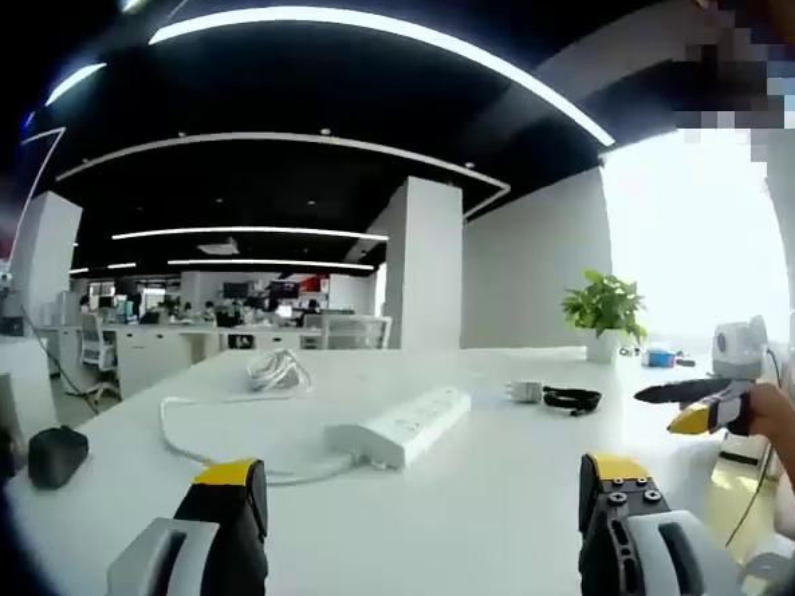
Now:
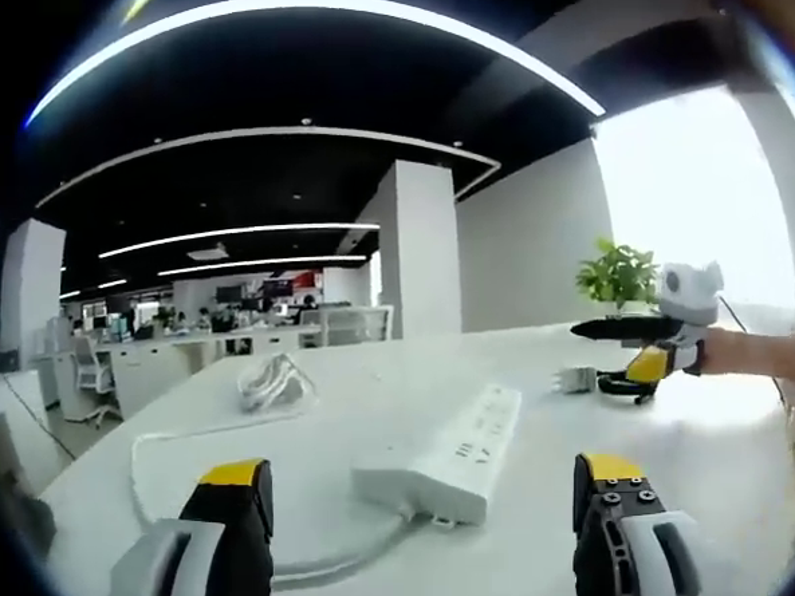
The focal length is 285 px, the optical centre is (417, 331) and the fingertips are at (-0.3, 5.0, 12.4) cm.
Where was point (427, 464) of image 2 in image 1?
[374, 425]
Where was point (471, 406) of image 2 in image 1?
[422, 398]
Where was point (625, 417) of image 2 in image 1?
[564, 425]
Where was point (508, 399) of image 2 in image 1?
[455, 397]
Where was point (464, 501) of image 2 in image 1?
[392, 450]
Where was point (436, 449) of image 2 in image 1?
[384, 418]
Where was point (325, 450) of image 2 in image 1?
[310, 419]
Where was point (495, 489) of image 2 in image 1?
[421, 453]
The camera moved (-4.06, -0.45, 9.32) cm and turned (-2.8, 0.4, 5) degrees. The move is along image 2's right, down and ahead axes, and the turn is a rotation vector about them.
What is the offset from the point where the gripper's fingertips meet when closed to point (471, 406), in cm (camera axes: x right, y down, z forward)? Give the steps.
Match in image 1: (422, 398)
Lens distortion: small
With the camera's turn undone = (422, 398) rotated by (2.8, -0.4, -5) degrees = (425, 383)
Disparity in x = 425 - 471 = -46 px
Pixels from centre = 425 - 417 = 8 px
Depth = (focal length * move right - pixels from centre * move ahead) / disparity = (285 * (-4.06) - 8 * 9.32) / (-46) = (-1157.1 - 74.56) / (-46) = -1231.66 / (-46) = 26.8 cm
Right of the camera ~ 5.2 cm
Down from the camera ~ 7.3 cm
Offset = (right, down, depth) - fingertips = (5.2, 7.3, 26.8) - (-0.3, 5.0, 12.4) = (5.5, 2.3, 14.4) cm
Would closing now pinch that exact spot? no
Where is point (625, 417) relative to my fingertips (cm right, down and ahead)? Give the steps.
Match in image 1: (564, 425)
Lens distortion: too large to triangulate
Depth by eye ~ 23.9 cm
Right of the camera ~ 22.7 cm
Down from the camera ~ 9.3 cm
Offset = (right, down, depth) - fingertips = (22.7, 9.3, 23.9) - (-0.3, 5.0, 12.4) = (23.0, 4.3, 11.5) cm
Would closing now pinch that exact spot? no
